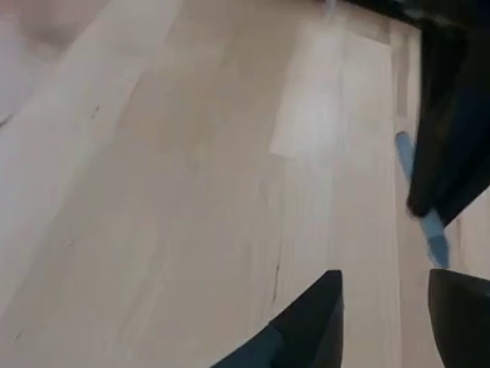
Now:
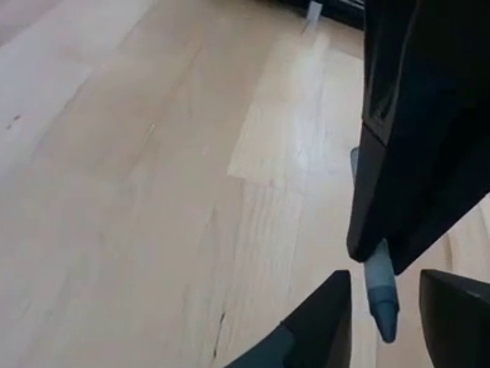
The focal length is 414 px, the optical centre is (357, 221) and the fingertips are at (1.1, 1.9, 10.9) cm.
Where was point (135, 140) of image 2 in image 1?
[192, 123]
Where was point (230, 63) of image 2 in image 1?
[262, 50]
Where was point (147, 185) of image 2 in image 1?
[207, 162]
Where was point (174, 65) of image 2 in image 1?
[214, 55]
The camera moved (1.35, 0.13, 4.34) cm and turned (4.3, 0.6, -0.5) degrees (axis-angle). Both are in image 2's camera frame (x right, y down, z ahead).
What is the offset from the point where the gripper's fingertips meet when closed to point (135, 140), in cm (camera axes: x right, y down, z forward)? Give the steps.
In image 1: (192, 123)
Lens distortion: small
Corrected for the turn = (192, 123) rotated by (-4.3, -0.6, 0.5) degrees = (190, 154)
Disparity in x = 190 - 135 = 55 px
Pixels from centre = 190 - 357 = -167 px
Depth = (focal length * move right - pixels from centre * move ahead) / disparity = (414 * 1.35 - (-167) * 4.34) / 55 = (558.9 - (-724.78)) / 55 = 1283.68 / 55 = 23.3 cm
Right of the camera ~ -12.7 cm
Down from the camera ~ -4.6 cm
Offset = (right, down, depth) - fingertips = (-12.7, -4.6, 23.3) - (1.1, 1.9, 10.9) = (-13.8, -6.5, 12.4) cm
Between the fingers? no
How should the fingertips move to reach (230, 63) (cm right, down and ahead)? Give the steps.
In image 1: (262, 50)
Lens distortion: small
Corrected for the turn = (262, 50) rotated by (-4.3, -0.6, 0.5) degrees = (261, 84)
Disparity in x = 261 - 230 = 31 px
Pixels from centre = 261 - 357 = -96 px
Depth = (focal length * move right - pixels from centre * move ahead) / disparity = (414 * 1.35 - (-96) * 4.34) / 31 = (558.9 - (-416.64)) / 31 = 975.54 / 31 = 31.5 cm
Right of the camera = (x - centre x) * depth / focal length = (230 - 357) * 31.5 / 414 = -9.7 cm
Down from the camera = (y - centre y) * depth / focal length = (63 - 221) * 31.5 / 414 = -12.0 cm
Offset = (right, down, depth) - fingertips = (-9.7, -12.0, 31.5) - (1.1, 1.9, 10.9) = (-10.8, -13.9, 20.6) cm
Between the fingers? no
